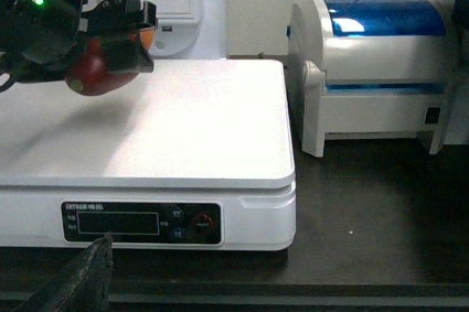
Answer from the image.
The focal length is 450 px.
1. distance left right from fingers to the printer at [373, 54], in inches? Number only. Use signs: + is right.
4.8
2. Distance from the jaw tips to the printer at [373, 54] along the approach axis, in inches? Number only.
15.5
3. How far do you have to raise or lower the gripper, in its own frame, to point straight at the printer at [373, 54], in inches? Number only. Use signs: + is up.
-3.3
